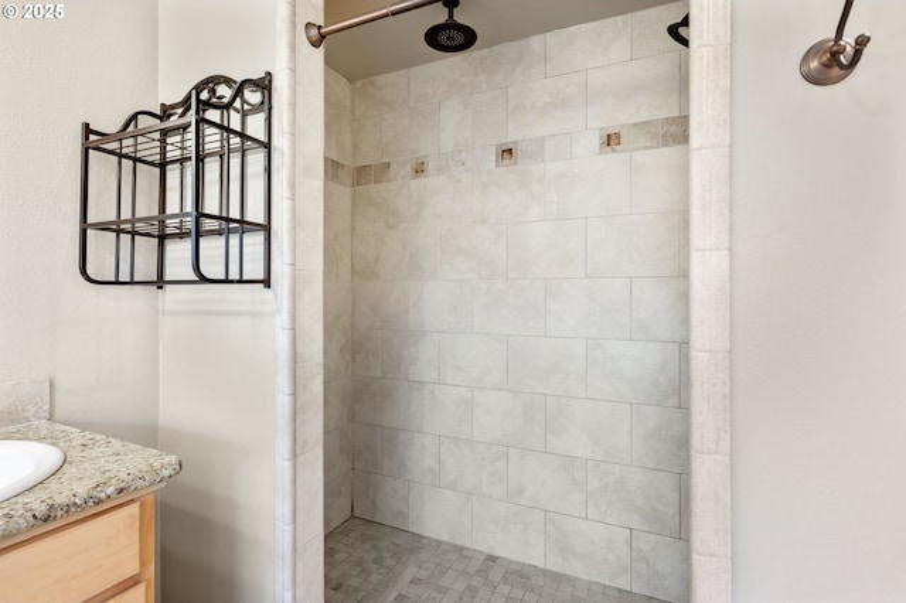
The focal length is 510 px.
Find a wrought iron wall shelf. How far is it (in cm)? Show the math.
Location: (181, 191)
Endpoints: (96, 282), (269, 75)
Span in pixels = sqrt((269 - 96)**2 + (282 - 75)**2) = 270 px
Actual span ~ 69.8 cm
Distance = focal length * actual span / span in pixels = 510 * 69.8 / 270 = 131.8 cm
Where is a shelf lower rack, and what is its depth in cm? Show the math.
Location: (177, 225)
Endpoints: (82, 227), (266, 225)
Span in pixels = sqrt((266 - 82)**2 + (227 - 225)**2) = 184 px
Actual span ~ 47.8 cm
Distance = focal length * actual span / span in pixels = 510 * 47.8 / 184 = 132.5 cm
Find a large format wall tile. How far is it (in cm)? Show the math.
Location: (634, 497)
Endpoints: (589, 483), (678, 513)
Span in pixels = sqrt((678 - 589)**2 + (513 - 483)**2) = 94 px
Actual span ~ 32.9 cm
Distance = focal length * actual span / span in pixels = 510 * 32.9 / 94 = 178.5 cm
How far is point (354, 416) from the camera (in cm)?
229.0
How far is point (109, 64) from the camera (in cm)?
130.9
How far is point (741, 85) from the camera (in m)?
0.94
